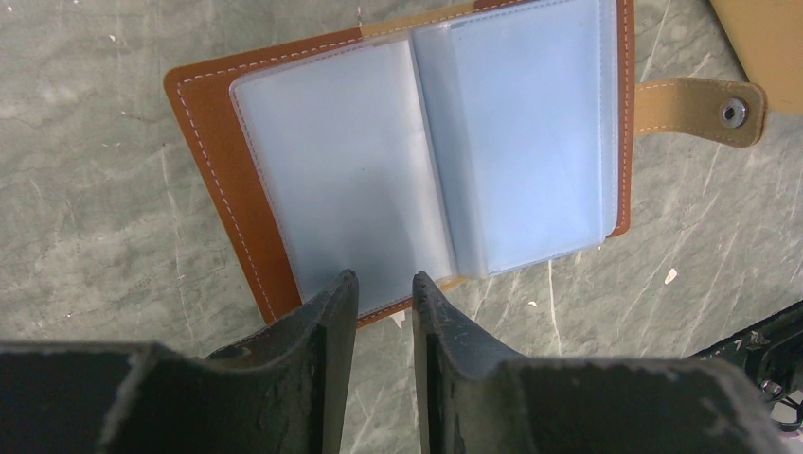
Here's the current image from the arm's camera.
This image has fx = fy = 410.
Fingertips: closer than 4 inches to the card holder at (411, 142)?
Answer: Yes.
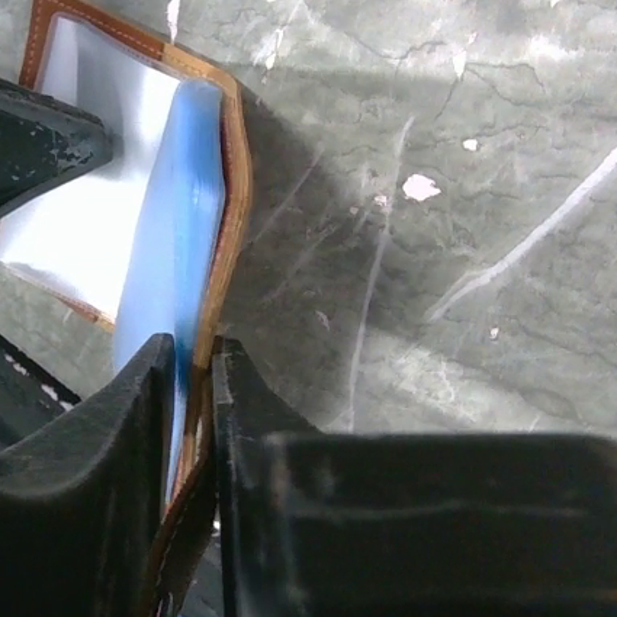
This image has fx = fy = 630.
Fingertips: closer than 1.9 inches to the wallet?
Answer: No.
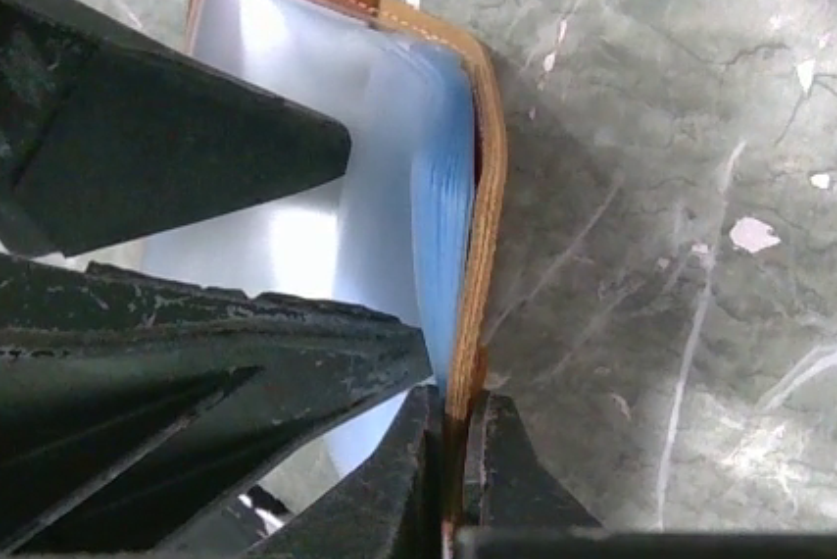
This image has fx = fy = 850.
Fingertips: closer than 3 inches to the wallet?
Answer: No.
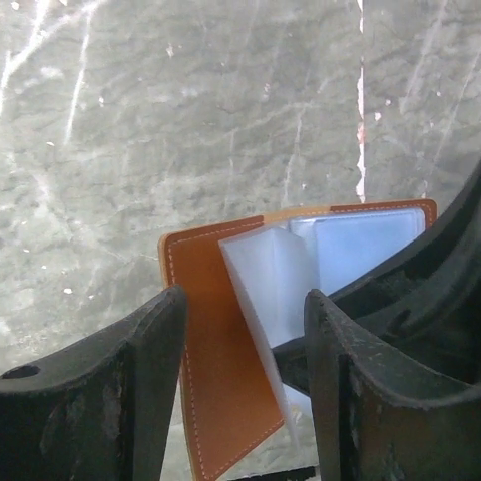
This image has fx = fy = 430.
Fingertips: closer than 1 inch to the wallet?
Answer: No.
